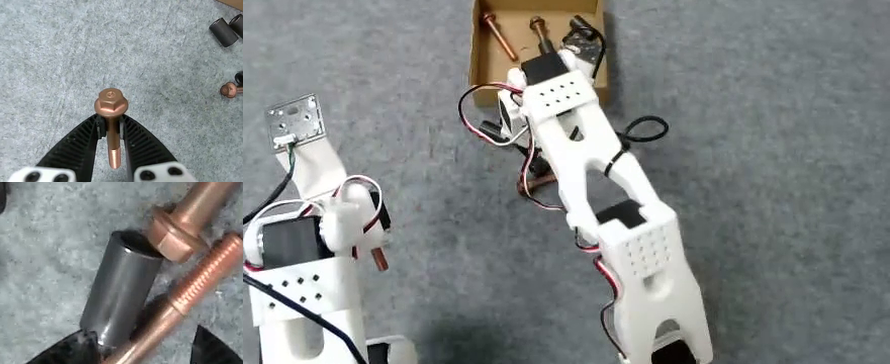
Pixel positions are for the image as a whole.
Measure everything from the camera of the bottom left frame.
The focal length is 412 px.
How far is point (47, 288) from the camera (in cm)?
14.3
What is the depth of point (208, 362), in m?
0.116
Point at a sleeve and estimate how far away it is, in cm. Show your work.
Position in the image: (123, 286)
Edge pixels: (100, 347), (142, 234)
Apparent span = √((142 - 100)² + (347 - 234)²) = 121 px
Actual span ≈ 4.0 cm
Distance from the camera = focal length · actual span / apparent span = 412 · 4.0 / 121 = 13.6 cm
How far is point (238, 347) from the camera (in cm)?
15.1
